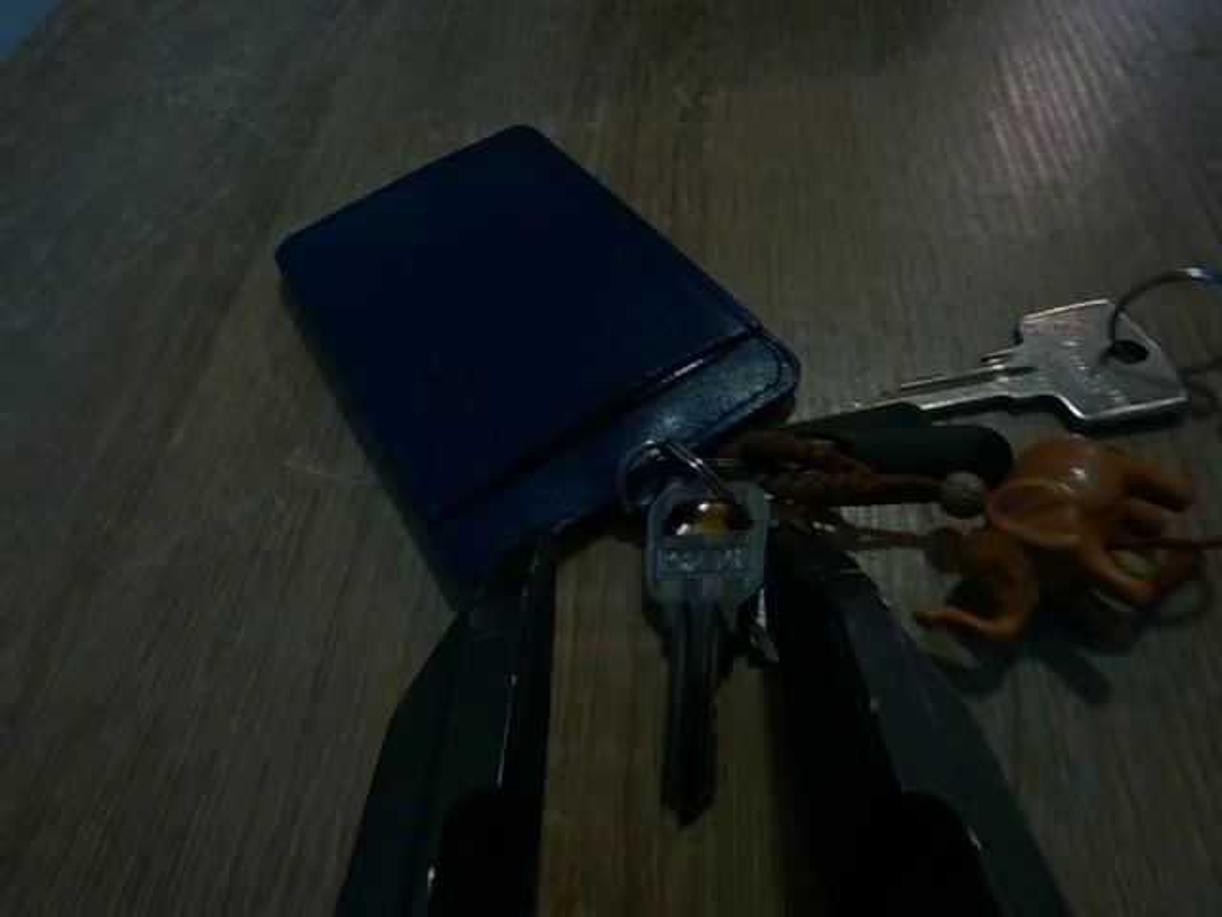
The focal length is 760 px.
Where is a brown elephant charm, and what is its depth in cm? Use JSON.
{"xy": [1079, 497], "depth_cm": 10.0}
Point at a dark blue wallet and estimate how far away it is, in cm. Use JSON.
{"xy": [506, 329], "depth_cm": 14.9}
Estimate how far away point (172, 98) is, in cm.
26.7
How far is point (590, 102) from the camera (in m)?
0.22
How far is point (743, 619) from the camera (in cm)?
10.8
